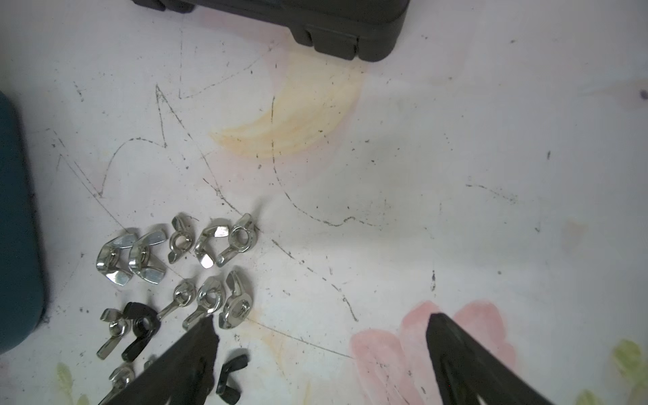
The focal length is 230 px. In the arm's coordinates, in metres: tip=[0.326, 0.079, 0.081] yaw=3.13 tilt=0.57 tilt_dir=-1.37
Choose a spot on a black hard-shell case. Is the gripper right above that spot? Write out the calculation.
Black hard-shell case: at (315, 21)
Where the gripper would land: (334, 283)
Offset right in the image ≈ -0.009 m
Offset up in the image ≈ 0.149 m
Image right, in the arm's axes = (cos(yaw), sin(yaw)) = (cos(3.13), sin(3.13)) = (-1.000, 0.012)
Image up, in the arm's axes = (-sin(yaw), cos(yaw)) = (-0.012, -1.000)
Move = offset right × image right + offset up × image up = -0.009 × (-1.000, 0.012) + 0.149 × (-0.012, -1.000) = (0.007, -0.149) m
New position = tip + move = (0.326, 0.079) + (0.007, -0.149) = (0.333, -0.070) m
Distance to move = √(0.007² + (-0.149)²) = 0.149 m
Lined up (within 0.02 m)? 0.149 ≥ 0.02, so no
